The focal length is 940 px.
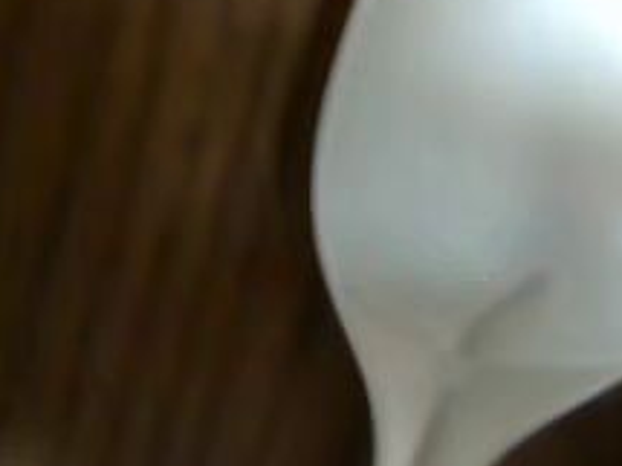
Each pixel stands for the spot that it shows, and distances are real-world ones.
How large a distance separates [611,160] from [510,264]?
0.01 metres

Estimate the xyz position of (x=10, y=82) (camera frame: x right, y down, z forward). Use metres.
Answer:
(-0.027, -0.013, 0.082)

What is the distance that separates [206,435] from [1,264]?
1.02 inches

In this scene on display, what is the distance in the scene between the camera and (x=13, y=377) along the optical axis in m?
0.09

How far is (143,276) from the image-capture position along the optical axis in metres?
0.09

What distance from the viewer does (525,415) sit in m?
0.09

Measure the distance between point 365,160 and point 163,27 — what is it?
21 millimetres

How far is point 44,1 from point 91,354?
0.106 ft

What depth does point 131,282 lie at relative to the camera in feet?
0.28

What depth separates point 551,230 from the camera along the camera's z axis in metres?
0.08

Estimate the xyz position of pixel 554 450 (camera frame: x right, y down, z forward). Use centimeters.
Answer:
(2.3, 2.1, 9.2)

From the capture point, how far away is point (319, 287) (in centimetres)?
8.7

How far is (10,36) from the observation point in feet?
0.27

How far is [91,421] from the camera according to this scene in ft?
0.30

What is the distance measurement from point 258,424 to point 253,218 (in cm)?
2.1

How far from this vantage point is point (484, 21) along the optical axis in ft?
0.26

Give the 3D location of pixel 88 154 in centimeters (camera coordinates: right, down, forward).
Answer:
(-2.0, -0.7, 8.4)

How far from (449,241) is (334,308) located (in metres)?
0.01
